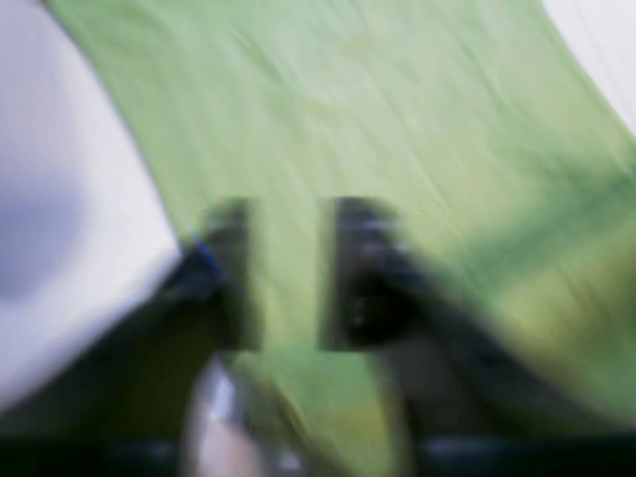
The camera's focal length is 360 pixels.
1. Let me know the depth of the point at 305,234. Use inches. Round it. Use a full sentence.
The camera sees the point at 305,234 at a depth of 9 inches.
2. Relative to the camera, is the point at 542,69 farther off than the point at 5,259?
Yes.
3. 12 inches: is the point at 73,169 farther than that from the camera?
No.
4. Tell me: the point at 72,292 or the point at 570,78, which is nearer the camera? Use a full sentence.
In the comparison between the point at 72,292 and the point at 570,78, the closer to the camera is the point at 72,292.
5. Estimate the real-world distance between the point at 5,259 and the point at 305,234. Use inches. Round it. Use a full sentence.
A straight line from the point at 5,259 to the point at 305,234 would be 7 inches long.
6. Depth reading at the point at 560,254, in inches? Round it. Tell me briefly.
The point at 560,254 sits 10 inches from the camera.
7. How far apart, point to point, are the point at 570,78 and the point at 542,69, in inches? Round it. Use a full sentence.
A string stretched from the point at 570,78 to the point at 542,69 would measure 1 inch.
